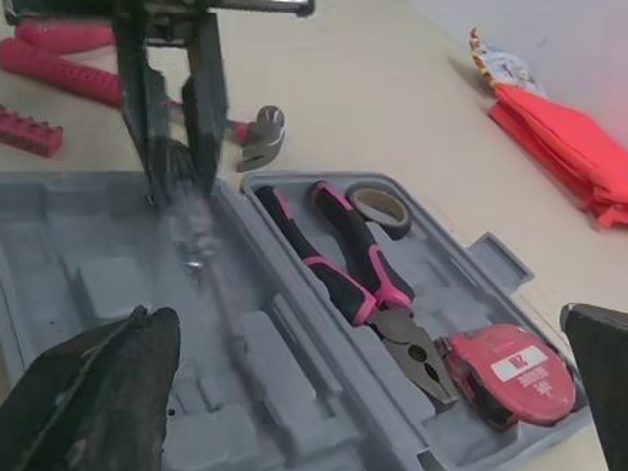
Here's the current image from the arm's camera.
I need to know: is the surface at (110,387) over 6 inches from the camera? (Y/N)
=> N.
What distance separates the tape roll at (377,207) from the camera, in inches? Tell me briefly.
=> Somewhere near 14 inches.
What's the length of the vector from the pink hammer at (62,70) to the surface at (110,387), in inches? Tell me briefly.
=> Roughly 13 inches.
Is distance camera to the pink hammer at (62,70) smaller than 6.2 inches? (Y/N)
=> N.
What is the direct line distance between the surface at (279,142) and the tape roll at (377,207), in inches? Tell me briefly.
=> It comes to 3 inches.
